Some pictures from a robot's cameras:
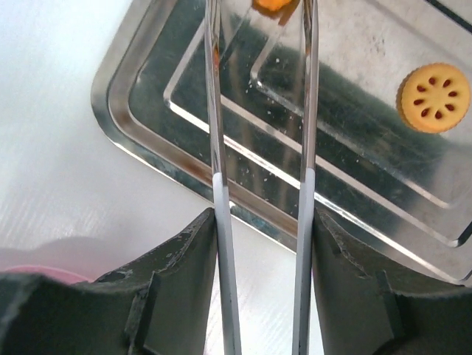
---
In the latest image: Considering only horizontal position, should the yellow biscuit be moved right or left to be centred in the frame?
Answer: left
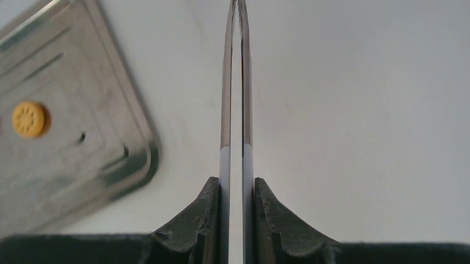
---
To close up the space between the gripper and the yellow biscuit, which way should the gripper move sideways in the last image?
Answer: left
